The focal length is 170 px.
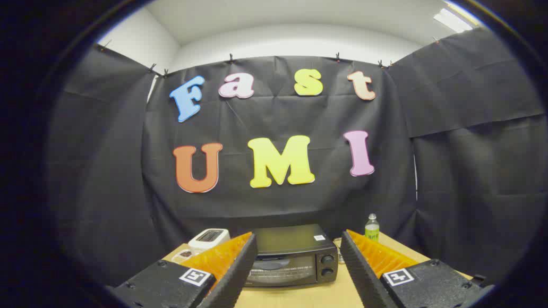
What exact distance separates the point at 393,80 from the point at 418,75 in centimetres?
27.2

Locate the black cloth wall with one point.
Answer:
[467, 185]

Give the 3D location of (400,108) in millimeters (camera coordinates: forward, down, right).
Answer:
(930, -403, 876)

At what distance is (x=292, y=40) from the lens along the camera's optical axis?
1.191 m

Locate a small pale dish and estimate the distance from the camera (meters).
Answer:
(183, 255), 0.563 meters

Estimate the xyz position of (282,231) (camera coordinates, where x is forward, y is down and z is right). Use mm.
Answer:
(553, 317, 23)

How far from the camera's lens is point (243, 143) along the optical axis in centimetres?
94.7

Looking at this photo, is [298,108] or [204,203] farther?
[298,108]

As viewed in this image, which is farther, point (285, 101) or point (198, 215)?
point (285, 101)

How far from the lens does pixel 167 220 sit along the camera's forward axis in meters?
0.803

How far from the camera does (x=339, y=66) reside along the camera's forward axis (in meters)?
1.105

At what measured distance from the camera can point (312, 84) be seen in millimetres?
1056

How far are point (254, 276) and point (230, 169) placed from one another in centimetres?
63.5

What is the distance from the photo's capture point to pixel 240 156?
923 millimetres

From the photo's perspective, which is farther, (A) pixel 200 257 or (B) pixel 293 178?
(B) pixel 293 178

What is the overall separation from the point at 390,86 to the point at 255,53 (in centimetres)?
109.8

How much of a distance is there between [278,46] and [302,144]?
1014 millimetres

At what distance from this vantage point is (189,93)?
1016mm

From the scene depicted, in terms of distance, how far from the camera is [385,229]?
30.54 inches
